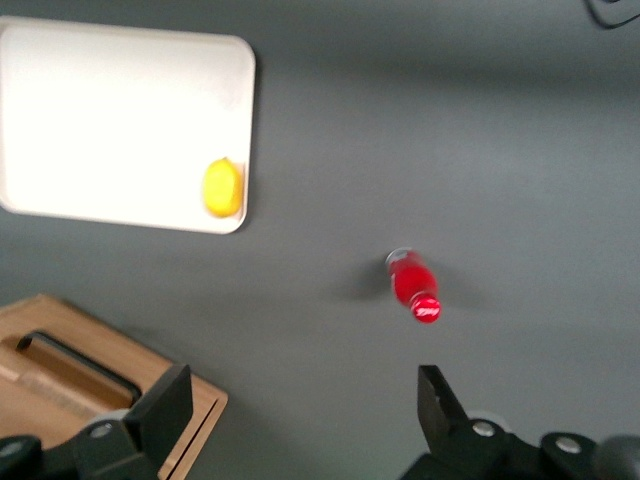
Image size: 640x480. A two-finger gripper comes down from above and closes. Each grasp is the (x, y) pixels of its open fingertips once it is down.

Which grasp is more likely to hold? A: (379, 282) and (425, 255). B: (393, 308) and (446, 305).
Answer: B

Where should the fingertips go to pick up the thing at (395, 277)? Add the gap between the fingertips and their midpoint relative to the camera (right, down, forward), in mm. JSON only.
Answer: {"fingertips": [[398, 312], [443, 285]], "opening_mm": 57, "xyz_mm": [103, 63, 417]}

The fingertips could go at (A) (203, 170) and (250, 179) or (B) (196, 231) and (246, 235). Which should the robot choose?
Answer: A

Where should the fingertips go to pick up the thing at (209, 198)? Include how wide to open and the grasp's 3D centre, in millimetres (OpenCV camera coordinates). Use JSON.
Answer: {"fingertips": [[196, 182], [255, 193]], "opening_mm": 87, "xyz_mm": [-140, -74, 546]}

